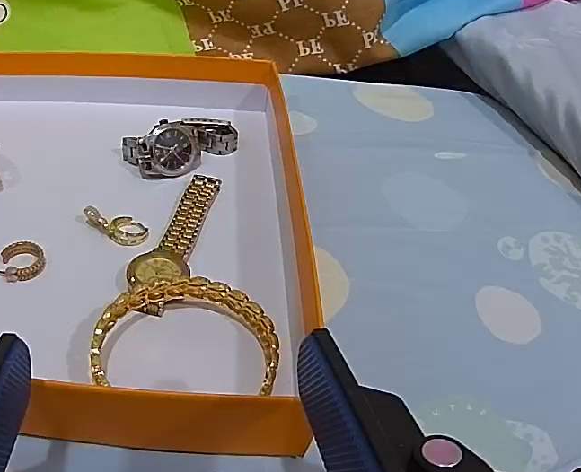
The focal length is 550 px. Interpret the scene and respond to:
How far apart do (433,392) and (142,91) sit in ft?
0.695

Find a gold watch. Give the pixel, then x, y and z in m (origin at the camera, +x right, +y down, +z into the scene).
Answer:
(175, 238), at (-0.044, 0.001, 0.213)

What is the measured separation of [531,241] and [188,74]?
0.194 m

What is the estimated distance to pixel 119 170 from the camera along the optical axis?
247 millimetres

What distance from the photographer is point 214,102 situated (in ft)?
0.964

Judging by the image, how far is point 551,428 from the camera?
0.171 m

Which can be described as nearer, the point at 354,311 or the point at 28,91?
the point at 354,311

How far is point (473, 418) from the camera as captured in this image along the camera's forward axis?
0.172 m

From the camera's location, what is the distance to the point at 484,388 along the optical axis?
0.181m

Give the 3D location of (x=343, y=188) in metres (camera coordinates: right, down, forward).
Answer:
(0.025, -0.021, 0.257)

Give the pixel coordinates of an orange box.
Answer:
(63, 417)

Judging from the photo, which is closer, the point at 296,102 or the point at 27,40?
the point at 296,102

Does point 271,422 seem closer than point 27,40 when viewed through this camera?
Yes

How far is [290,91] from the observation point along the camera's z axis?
12.88 inches

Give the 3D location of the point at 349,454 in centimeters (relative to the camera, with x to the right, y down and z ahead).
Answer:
(1.1, 3.6, 8.8)

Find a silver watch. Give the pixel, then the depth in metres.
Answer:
[180, 146], 0.246 metres

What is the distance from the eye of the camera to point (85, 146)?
256 mm

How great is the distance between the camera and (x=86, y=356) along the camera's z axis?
16.9cm

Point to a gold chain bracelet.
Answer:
(189, 336)

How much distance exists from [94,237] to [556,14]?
0.407 m

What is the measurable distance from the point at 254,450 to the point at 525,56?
0.996 feet
